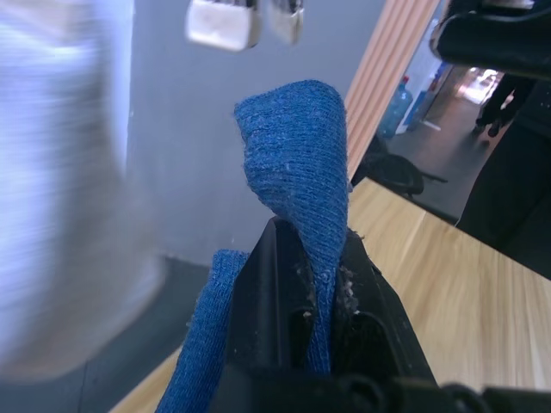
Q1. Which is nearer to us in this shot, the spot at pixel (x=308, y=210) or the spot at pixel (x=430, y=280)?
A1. The spot at pixel (x=308, y=210), by the look of it.

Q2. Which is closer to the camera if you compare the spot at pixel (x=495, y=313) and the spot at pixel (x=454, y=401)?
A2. The closer one is the spot at pixel (x=454, y=401).

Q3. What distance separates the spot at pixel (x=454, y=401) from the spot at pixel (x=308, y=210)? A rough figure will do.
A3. About 4 cm.

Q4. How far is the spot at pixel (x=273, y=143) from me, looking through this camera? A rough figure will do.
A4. I'd say 8 cm.

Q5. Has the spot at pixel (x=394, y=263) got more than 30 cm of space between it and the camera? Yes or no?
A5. Yes

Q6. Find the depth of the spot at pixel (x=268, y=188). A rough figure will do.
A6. Looks like 8 cm.

